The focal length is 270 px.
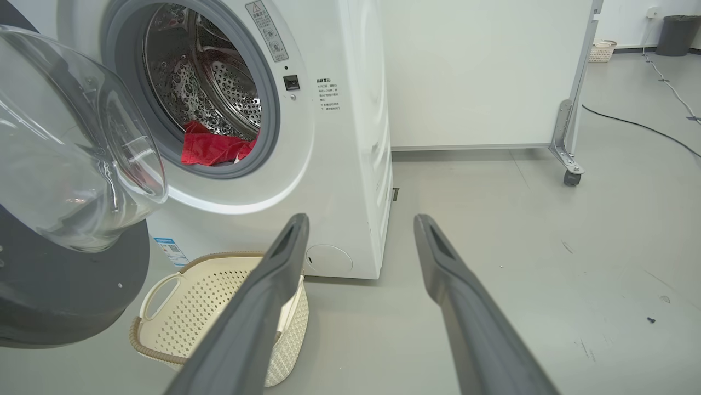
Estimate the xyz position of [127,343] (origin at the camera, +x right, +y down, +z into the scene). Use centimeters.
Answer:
(-53.5, 30.4, 63.3)

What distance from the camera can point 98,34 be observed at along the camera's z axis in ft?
1.42

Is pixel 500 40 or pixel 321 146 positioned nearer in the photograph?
pixel 321 146

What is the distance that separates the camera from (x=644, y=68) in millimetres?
1793

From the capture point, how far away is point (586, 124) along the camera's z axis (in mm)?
1227

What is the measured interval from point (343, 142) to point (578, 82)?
2.888 ft

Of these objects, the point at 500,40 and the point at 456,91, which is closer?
the point at 500,40

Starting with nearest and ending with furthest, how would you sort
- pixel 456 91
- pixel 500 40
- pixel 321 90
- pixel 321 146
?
pixel 321 90 < pixel 321 146 < pixel 500 40 < pixel 456 91

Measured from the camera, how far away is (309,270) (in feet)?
2.19

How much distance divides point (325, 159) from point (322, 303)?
0.36 meters

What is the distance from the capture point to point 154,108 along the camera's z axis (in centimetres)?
56.1

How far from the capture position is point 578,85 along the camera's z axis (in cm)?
83.7

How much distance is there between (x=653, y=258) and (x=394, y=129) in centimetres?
82.7

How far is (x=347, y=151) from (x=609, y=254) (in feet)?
2.30

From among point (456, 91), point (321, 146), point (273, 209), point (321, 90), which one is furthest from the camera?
point (456, 91)

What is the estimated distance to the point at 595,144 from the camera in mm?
1077

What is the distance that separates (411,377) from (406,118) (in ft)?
2.76

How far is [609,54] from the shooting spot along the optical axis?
1.97 meters

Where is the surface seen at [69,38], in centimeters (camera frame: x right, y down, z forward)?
(-48.6, -30.8, 44.0)

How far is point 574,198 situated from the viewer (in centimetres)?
82.8

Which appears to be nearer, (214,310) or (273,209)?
(273,209)

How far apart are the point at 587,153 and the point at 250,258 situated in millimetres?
1275

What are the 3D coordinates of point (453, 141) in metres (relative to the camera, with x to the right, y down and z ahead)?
(0.391, -0.286, 1.028)
